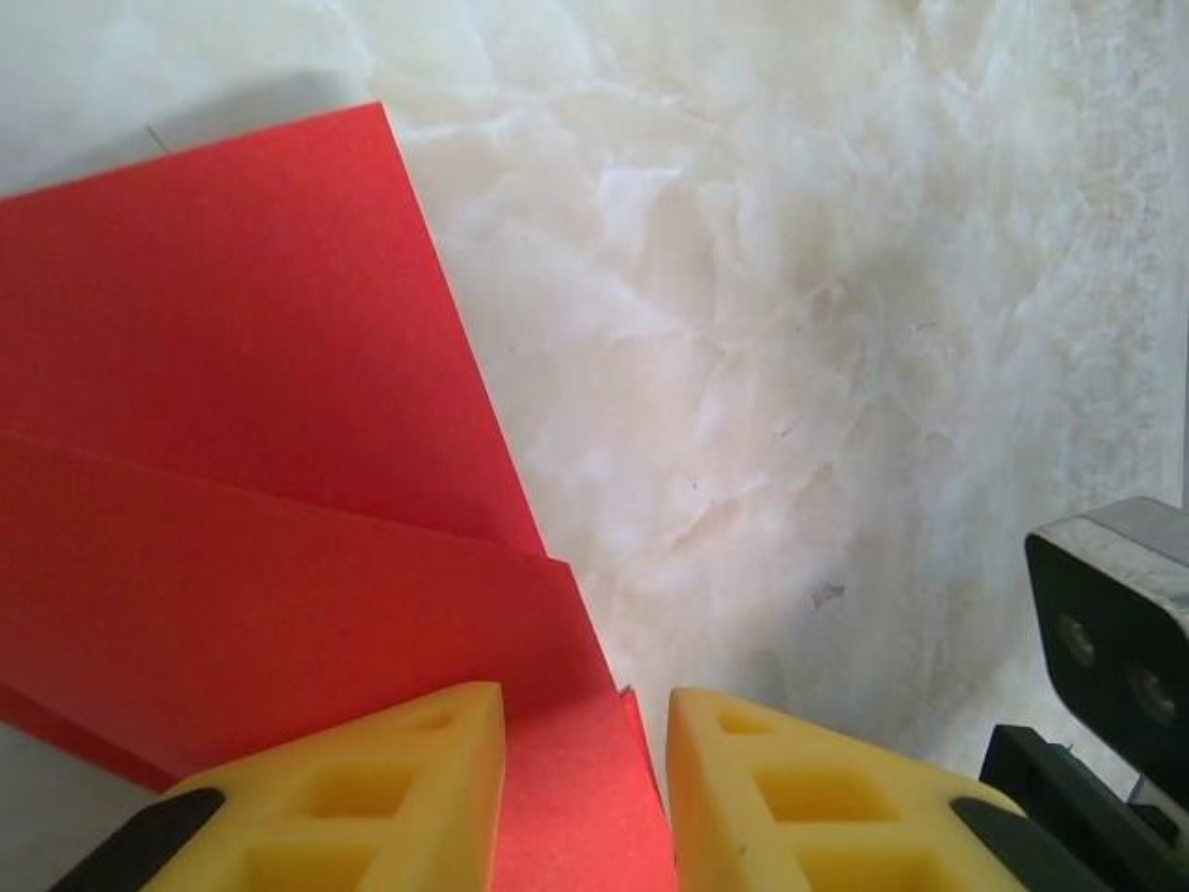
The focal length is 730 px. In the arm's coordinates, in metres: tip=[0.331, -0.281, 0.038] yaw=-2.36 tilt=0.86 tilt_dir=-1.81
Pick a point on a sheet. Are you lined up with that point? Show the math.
Sheet: pixel (262, 467)
Spot straight below the gripper: (560, 707)
Offset right in the picture ≈ -0.033 m
Offset up in the picture ≈ 0.033 m
Picture right, in the arm's axes = (cos(yaw), sin(yaw)) = (cos(-2.36), sin(-2.36)) = (-0.710, -0.704)
Picture up, in the arm's axes = (-sin(yaw), cos(yaw)) = (0.704, -0.710)
Move = offset right · picture right + offset up · picture up = -0.033 · (-0.710, -0.704) + 0.033 · (0.704, -0.710) = (0.047, 0.000) m
Target = tip + move = (0.331, -0.281) + (0.047, 0.000) = (0.378, -0.281) m
Distance to move = √(0.047² + 0.000²) = 0.047 m
Lined up (within 0.02 m)? 0.047 ≥ 0.02, so no
